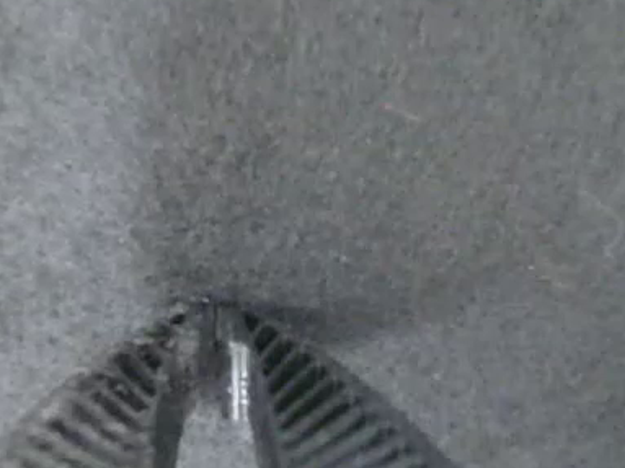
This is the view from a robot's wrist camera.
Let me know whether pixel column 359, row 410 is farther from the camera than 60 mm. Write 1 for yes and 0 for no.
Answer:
1
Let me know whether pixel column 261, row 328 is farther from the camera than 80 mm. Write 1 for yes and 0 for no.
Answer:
1
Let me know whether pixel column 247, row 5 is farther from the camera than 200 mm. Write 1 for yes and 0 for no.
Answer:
0
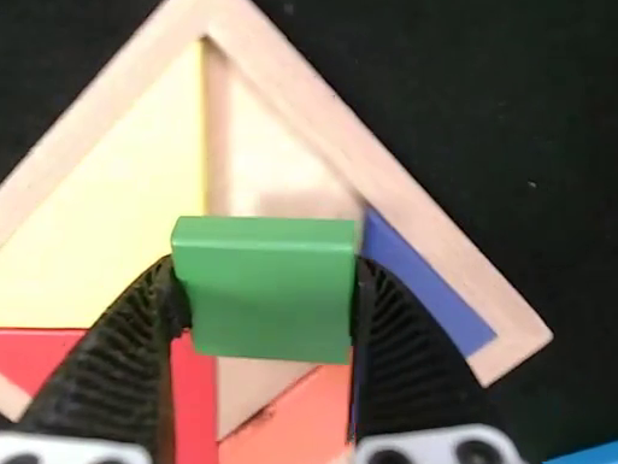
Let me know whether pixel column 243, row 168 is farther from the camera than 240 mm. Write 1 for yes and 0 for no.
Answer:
0
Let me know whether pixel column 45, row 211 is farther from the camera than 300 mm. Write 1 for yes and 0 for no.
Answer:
0
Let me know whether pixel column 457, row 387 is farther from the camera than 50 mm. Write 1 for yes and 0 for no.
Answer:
1
